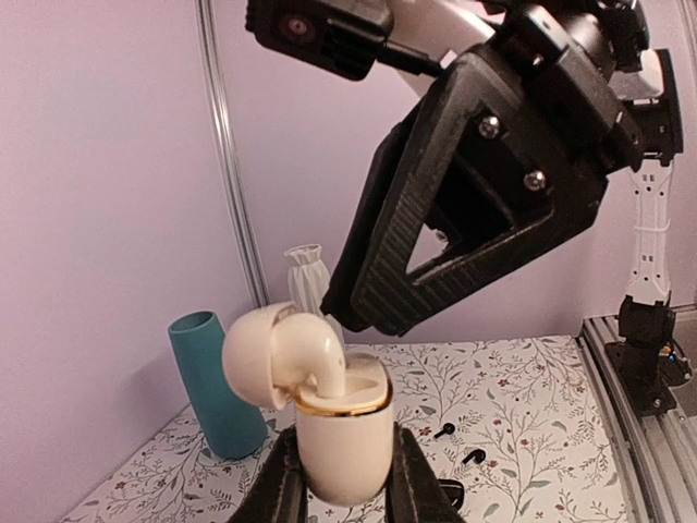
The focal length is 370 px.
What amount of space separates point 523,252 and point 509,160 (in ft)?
0.086

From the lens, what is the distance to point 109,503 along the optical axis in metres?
0.382

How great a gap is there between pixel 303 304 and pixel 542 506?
1.615 ft

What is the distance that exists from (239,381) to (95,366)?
55.5 centimetres

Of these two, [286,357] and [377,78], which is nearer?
[286,357]

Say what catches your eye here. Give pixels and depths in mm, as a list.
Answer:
- cream case [343,428]: 69 mm
- teal cup [212,381]: 455 mm
- lid [253,353]: 75 mm

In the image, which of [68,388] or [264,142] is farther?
[264,142]

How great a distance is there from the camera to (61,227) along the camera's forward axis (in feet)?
1.443

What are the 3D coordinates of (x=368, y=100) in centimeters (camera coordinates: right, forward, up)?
(4.6, 68.2, 30.3)

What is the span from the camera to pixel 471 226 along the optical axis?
0.121 m

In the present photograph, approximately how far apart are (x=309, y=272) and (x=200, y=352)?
0.831ft

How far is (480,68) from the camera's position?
0.292 ft

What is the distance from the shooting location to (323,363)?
0.242ft

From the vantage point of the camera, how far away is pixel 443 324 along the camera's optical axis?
2.494ft

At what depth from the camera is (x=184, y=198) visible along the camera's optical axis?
69.6 centimetres

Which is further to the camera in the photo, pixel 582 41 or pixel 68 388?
pixel 68 388

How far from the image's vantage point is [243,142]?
0.801 m

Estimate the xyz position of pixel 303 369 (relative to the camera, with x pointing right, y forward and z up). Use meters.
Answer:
(-0.009, 0.074, -0.023)
